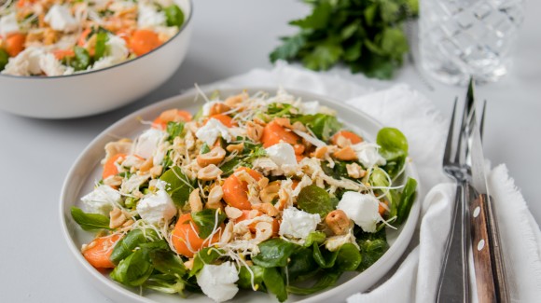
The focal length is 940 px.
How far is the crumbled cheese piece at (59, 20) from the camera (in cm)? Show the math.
Opposite edges: (51, 6), (74, 30)
Physical size ≈ 3.1 cm
Apparent size = √((74 − 51)² + (30 − 6)²) = 33 px
Distance from the camera = focal length × physical size ÷ apparent size = 940 × 3.1 ÷ 33 = 88.3 cm
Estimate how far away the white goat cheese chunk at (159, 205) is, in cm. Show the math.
Opposite edges: (166, 182), (138, 214)
Physical size ≈ 3.0 cm
Apparent size = √((166 − 138)² + (214 − 182)²) = 43 px
Distance from the camera = focal length × physical size ÷ apparent size = 940 × 3.0 ÷ 43 = 65.6 cm
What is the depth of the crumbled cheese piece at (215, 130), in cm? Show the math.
Opposite edges: (206, 122), (230, 141)
Physical size ≈ 2.4 cm
Apparent size = √((230 − 206)² + (141 − 122)²) = 31 px
Distance from the camera = focal length × physical size ÷ apparent size = 940 × 2.4 ÷ 31 = 72.8 cm
